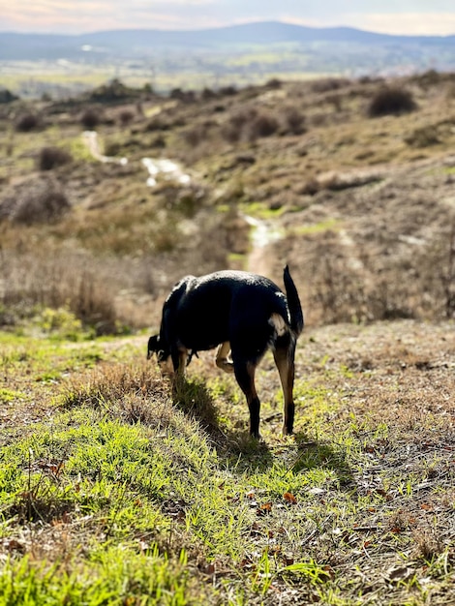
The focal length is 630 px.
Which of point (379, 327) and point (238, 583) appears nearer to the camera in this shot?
point (238, 583)

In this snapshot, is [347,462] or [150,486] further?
[347,462]

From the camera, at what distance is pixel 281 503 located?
208 inches

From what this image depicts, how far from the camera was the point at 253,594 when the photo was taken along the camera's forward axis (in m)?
4.12

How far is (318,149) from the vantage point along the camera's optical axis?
40.2 m

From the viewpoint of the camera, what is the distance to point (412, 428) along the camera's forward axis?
21.0ft

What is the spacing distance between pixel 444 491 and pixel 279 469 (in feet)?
4.86

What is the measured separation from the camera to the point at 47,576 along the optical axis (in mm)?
3592

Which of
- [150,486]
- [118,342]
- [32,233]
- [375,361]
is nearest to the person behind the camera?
[150,486]

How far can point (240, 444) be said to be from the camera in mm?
6492

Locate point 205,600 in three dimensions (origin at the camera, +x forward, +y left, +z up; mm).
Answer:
(3809, 131, -1797)

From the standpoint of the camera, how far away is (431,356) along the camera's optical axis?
30.1 ft

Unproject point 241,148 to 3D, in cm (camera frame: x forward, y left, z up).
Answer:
(4588, -102, 1122)

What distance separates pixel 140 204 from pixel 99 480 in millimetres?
29449

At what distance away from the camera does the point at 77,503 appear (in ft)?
15.1

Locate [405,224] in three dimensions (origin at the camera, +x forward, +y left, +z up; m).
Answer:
(22.23, -6.26, 2.78)

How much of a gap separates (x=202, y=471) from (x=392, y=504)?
5.29ft

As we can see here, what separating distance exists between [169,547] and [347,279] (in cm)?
1312

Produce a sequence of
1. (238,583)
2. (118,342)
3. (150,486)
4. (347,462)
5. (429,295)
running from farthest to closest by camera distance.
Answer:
(429,295) > (118,342) > (347,462) > (150,486) > (238,583)

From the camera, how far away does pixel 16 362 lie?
30.4 feet

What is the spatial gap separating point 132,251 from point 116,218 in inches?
224

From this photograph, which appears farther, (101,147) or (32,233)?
(101,147)

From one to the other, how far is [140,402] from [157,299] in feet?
37.3
